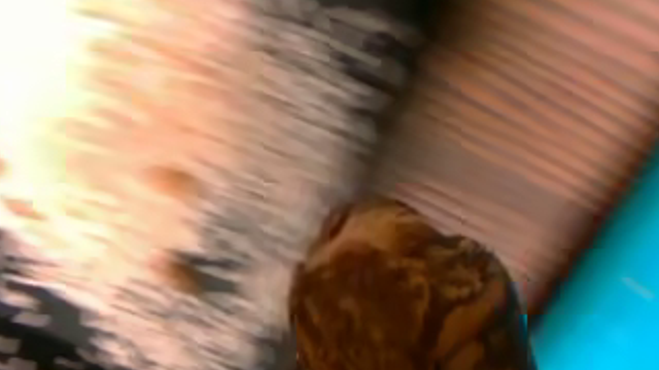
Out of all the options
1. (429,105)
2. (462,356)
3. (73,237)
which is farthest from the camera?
(73,237)

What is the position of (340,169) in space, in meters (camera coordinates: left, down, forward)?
(-0.003, -0.004, 0.166)

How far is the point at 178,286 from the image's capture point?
185 millimetres

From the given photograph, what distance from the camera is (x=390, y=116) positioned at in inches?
6.29

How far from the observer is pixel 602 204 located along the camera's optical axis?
0.160 metres

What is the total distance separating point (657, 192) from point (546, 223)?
0.027m

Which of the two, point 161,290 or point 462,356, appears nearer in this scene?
point 462,356

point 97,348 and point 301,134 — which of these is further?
point 97,348

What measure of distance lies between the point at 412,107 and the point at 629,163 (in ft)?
0.177

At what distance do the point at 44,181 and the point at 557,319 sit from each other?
136 millimetres

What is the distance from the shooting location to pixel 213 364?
0.636ft

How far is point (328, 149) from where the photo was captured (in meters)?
0.164

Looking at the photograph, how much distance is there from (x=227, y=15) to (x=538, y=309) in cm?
10.8

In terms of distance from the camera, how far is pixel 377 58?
0.506ft

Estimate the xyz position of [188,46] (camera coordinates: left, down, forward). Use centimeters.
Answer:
(3.2, -3.2, 15.8)

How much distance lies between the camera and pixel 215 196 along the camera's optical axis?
6.78 inches

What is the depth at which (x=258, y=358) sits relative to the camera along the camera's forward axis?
0.191 m

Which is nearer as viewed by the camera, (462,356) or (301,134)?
(462,356)

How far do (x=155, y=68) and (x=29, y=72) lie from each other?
0.031m

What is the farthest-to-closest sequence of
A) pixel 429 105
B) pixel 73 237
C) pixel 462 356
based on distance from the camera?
pixel 73 237, pixel 429 105, pixel 462 356

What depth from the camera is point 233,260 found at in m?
0.179

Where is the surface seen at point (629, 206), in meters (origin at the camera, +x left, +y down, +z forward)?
(-0.073, 0.005, 0.158)

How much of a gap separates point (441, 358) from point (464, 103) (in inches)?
3.90
